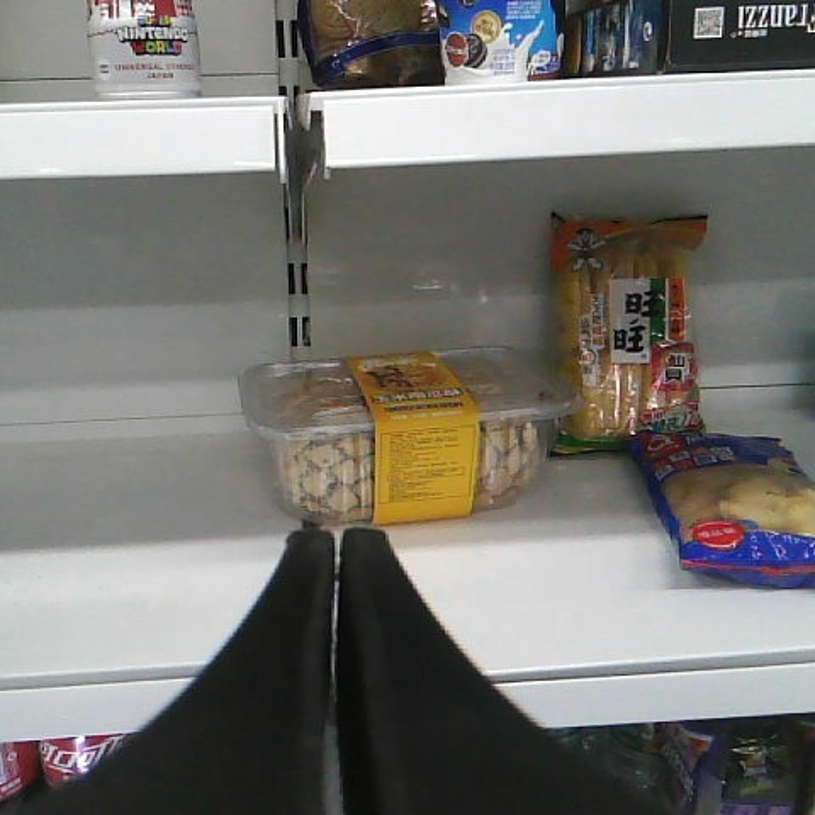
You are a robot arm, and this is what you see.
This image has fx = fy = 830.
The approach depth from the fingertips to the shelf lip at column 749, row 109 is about 26.6cm.
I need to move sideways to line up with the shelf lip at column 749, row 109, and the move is 17.2cm right.
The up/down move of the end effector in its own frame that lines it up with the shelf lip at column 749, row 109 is 5.4cm up.
